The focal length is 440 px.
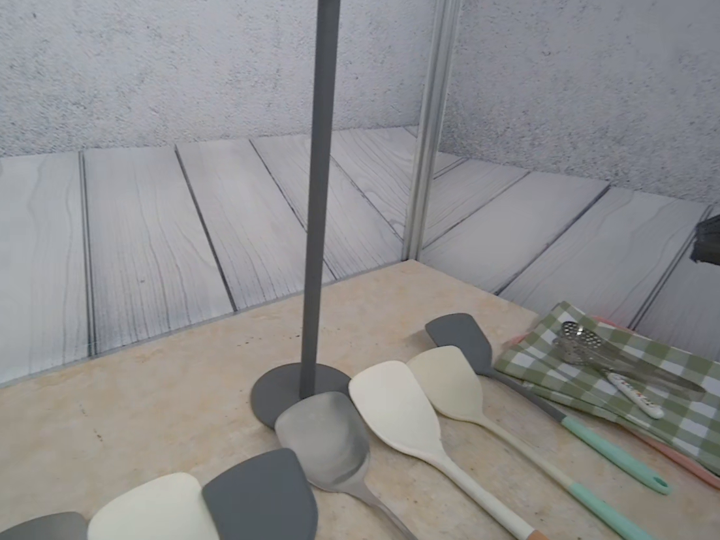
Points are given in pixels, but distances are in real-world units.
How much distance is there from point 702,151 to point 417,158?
1.420ft

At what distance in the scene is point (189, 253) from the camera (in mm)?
645

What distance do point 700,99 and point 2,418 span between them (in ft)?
3.020

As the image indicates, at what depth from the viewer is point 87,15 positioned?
48.7 centimetres

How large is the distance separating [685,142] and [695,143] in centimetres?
1.1

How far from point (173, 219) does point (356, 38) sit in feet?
1.359

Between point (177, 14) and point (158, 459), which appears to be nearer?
point (158, 459)

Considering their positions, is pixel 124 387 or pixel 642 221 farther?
pixel 642 221

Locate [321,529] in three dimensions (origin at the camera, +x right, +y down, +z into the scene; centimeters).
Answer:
(-3.5, 21.2, 35.9)

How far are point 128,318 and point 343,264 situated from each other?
421 mm

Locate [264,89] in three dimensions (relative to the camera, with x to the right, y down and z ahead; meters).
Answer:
(-0.150, -0.252, 0.683)

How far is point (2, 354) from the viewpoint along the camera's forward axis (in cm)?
47.6

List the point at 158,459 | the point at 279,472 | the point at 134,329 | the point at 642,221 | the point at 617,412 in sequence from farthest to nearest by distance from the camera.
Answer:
the point at 642,221 > the point at 134,329 > the point at 617,412 > the point at 158,459 > the point at 279,472

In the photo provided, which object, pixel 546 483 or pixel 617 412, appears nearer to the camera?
pixel 546 483

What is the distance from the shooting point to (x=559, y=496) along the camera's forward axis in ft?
1.438

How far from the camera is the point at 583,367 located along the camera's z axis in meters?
0.634

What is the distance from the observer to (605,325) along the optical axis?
2.358ft

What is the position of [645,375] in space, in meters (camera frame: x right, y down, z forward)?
(0.363, 0.132, 0.620)

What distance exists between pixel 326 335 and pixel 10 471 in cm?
40.9

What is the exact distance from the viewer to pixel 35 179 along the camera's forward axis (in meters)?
0.479

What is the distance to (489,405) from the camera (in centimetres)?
55.0

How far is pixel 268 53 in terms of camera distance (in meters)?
0.670

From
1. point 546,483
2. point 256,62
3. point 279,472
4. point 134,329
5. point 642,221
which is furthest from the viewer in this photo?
point 642,221
